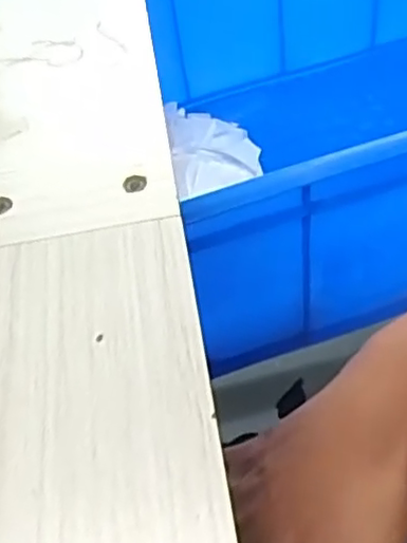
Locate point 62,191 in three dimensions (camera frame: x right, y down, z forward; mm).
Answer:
(-72, -41, 348)

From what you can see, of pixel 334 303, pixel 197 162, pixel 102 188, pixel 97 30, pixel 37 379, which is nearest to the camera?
pixel 37 379

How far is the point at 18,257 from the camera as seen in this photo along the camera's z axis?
12.72 inches

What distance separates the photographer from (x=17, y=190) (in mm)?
352

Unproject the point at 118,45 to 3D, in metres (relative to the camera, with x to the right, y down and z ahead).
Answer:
(-0.054, -0.143, 0.421)

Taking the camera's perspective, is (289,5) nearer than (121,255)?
No

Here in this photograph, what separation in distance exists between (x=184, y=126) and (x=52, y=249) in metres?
0.349

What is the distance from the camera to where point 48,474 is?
25.5 cm

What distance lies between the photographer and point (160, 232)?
12.67 inches

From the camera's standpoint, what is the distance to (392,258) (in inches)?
20.20

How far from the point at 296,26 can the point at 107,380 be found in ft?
1.823

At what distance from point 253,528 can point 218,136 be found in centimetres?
44.4

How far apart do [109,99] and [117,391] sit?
0.619 feet

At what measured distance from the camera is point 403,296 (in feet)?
1.813

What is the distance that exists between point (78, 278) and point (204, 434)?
0.095 metres

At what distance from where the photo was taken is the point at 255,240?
0.437 meters

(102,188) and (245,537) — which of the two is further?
(102,188)

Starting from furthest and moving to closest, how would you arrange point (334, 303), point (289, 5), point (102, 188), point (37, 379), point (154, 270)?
point (289, 5), point (334, 303), point (102, 188), point (154, 270), point (37, 379)

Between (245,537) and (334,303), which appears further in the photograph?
(334,303)

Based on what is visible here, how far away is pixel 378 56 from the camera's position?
29.55 inches

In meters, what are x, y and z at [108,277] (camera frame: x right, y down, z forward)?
(-0.042, 0.002, 0.308)

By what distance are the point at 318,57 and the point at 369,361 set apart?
520 millimetres

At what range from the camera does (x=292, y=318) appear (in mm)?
525
